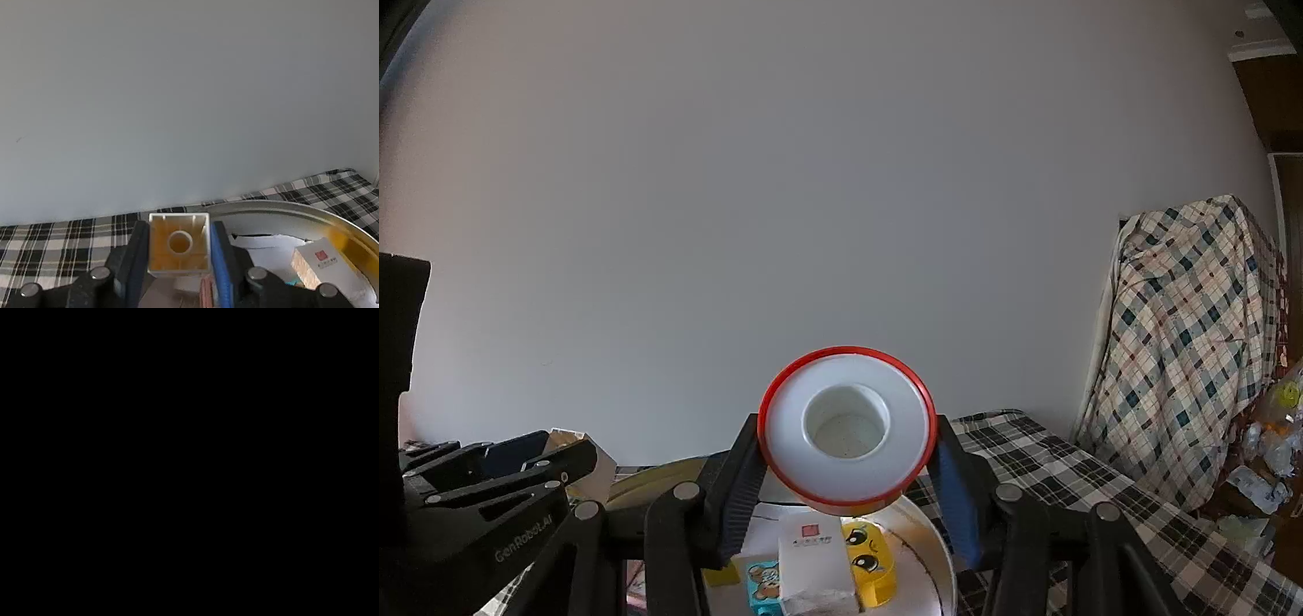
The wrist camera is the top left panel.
From the camera, how far is the point at <142, 8> (cm)? Reply in plain English.
Measured from the camera, the point at <142, 8> is 24.9 centimetres away.

Of the point at <150, 19> and the yellow hollow underside at <179, 247>, which is a longer way from the camera? Reply in plain English.
Seen from the camera, of the point at <150, 19> and the yellow hollow underside at <179, 247> the further one is the point at <150, 19>.

Determine the distance from the point at <255, 278> to the yellow hollow underside at <179, 247>. Answer in cm. Reply in plain English.
Straight-line distance, the point at <255, 278> to the yellow hollow underside at <179, 247>: 4.9 centimetres.

Which object lies further away from the lens, the point at <93, 56> or the point at <251, 166>? Reply in plain English.
Of the point at <93, 56> and the point at <251, 166>, the camera is farther from the point at <251, 166>.

Please tell me the depth of the point at <221, 84> as seen from the camera. Answer in cm. Reply in plain English.
The distance from the camera to the point at <221, 84> is 31.4 centimetres.

How far does the point at <255, 278> lie from the point of view of this shot (cm)? Reply in plain English.
Along the camera's viewing axis, the point at <255, 278> is 7.3 centimetres out.

At what distance from the camera does the point at <265, 40> appear (cm)? Reply in plain English.
The estimated depth of the point at <265, 40> from the camera is 30.3 centimetres.

